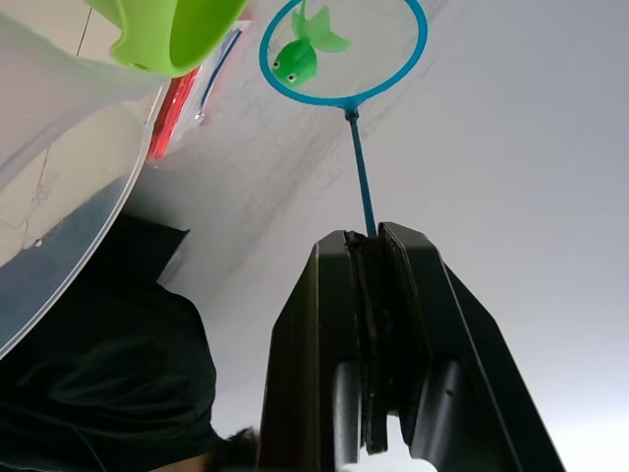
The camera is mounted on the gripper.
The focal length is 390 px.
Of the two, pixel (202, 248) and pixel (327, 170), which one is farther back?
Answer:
Pixel (202, 248).
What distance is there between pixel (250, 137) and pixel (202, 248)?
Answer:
12.5 inches.
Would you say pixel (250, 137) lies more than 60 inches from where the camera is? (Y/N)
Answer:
N.
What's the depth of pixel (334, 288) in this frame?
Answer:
2.6 inches.
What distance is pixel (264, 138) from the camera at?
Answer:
31.0 inches.
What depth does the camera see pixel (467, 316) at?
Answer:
2.5 inches.
